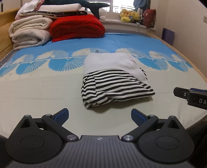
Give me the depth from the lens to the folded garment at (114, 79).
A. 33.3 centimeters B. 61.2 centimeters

A

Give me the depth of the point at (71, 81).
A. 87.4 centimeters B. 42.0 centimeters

B

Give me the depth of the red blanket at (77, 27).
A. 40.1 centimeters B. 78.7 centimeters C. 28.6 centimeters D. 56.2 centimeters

B

